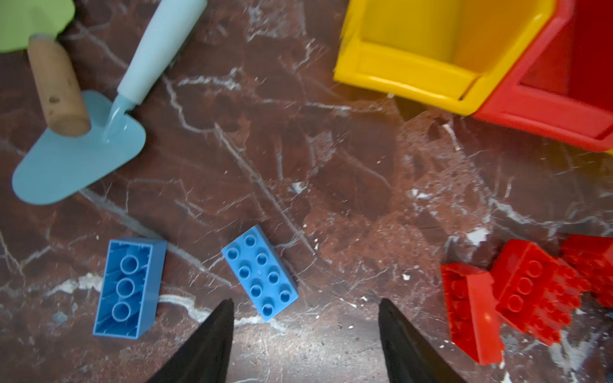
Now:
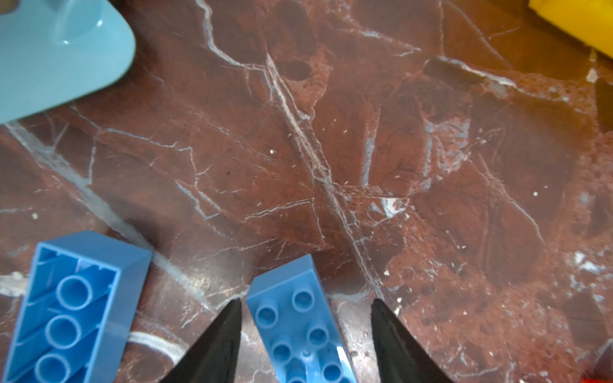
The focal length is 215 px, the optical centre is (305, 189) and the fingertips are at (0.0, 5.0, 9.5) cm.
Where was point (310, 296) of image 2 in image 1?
[253, 237]
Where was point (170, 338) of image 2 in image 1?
[183, 294]
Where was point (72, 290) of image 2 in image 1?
[128, 264]
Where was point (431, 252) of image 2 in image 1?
[328, 207]
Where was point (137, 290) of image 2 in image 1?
[161, 267]
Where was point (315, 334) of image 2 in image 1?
[260, 258]
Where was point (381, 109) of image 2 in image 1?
[281, 137]
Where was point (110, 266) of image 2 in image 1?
[147, 244]
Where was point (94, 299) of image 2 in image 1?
[140, 267]
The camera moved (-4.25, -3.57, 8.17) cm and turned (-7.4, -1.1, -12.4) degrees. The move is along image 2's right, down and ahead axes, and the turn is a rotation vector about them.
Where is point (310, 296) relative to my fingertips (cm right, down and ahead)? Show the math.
In image 1: (253, 237)
Lens distortion: small
Corrected for the turn = (253, 237) rotated by (7.4, 1.1, 12.4) degrees = (252, 197)
Shift in y = 197 - 296 = -99 px
Pixels from centre = 197 - 189 = 8 px
Depth = (focal length * move down - pixels from centre * move ahead) / shift = (215 * (-3.57) - 8 * 8.17) / (-99) = (-767.55 - 65.36) / (-99) = -832.91 / (-99) = 8.4 cm
Right of the camera: about 0.2 cm
Down from the camera: about 3.9 cm
Offset = (right, down, depth) - fingertips = (0.2, 3.9, 8.4) - (0.0, 5.0, 9.5) = (0.2, -1.1, -1.1) cm
Would the fingertips close on that exact spot? maybe
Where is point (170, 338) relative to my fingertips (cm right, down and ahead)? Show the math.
In image 1: (183, 294)
Lens distortion: small
Corrected for the turn = (183, 294) rotated by (7.4, 1.1, 12.4) degrees = (178, 235)
Shift in y = 235 - 338 = -103 px
Pixels from centre = 235 - 189 = 46 px
Depth = (focal length * move down - pixels from centre * move ahead) / shift = (215 * (-3.57) - 46 * 8.17) / (-103) = (-767.55 - 375.82) / (-103) = -1143.37 / (-103) = 11.1 cm
Right of the camera: about -7.0 cm
Down from the camera: about 7.2 cm
Offset = (right, down, depth) - fingertips = (-7.0, 7.2, 11.1) - (0.0, 5.0, 9.5) = (-7.0, 2.2, 1.6) cm
Would the fingertips close on that exact spot? no
